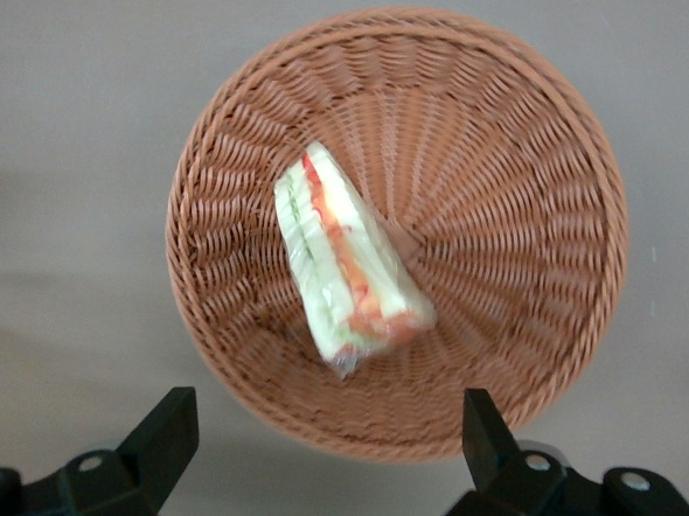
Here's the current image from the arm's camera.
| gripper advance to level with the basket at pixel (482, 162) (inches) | 6.5 |
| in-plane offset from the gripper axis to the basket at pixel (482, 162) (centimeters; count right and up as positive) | +9.3, +8.6 |
